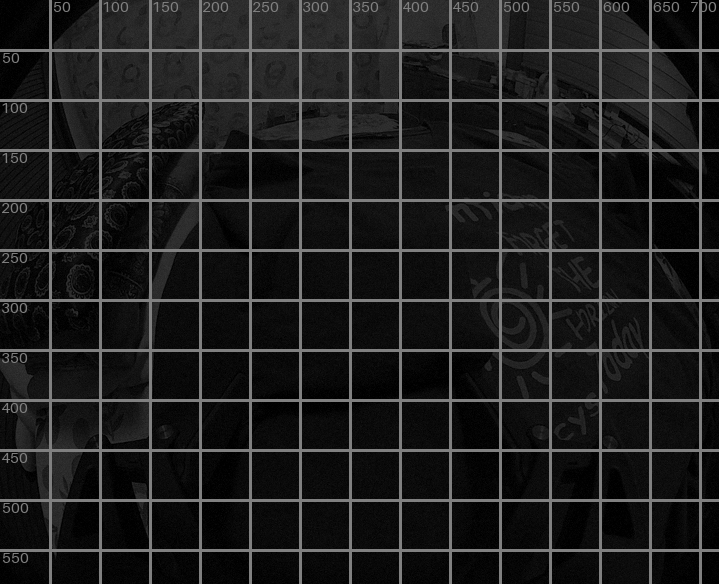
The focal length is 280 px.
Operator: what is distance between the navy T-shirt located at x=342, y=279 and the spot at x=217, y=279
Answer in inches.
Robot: 2.6 inches.
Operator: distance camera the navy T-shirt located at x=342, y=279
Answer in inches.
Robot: 5.6 inches.
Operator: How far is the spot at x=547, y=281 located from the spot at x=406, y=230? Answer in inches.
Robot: 3.8 inches.
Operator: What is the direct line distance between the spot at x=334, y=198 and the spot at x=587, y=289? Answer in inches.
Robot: 7.4 inches.
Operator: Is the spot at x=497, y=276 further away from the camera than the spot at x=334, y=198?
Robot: Nope.
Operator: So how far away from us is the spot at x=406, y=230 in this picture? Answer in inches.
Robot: 6.5 inches.
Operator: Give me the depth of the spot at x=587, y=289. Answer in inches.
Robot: 5.5 inches.
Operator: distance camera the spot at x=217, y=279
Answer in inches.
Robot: 5.3 inches.
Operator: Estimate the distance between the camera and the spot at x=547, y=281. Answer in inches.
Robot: 5.6 inches.
